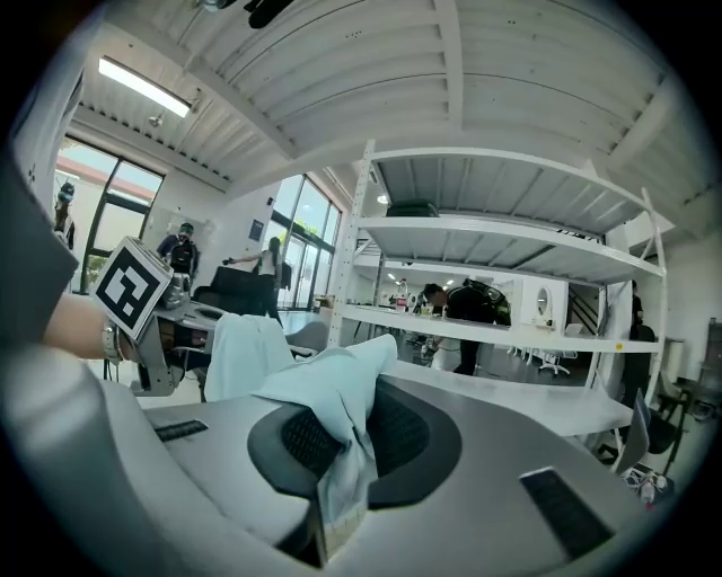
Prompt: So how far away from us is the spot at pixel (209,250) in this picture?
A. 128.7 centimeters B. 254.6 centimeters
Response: B. 254.6 centimeters

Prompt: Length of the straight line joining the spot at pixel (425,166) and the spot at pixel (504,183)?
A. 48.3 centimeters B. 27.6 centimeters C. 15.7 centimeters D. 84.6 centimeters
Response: A. 48.3 centimeters

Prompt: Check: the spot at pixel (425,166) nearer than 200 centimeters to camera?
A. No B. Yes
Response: B. Yes

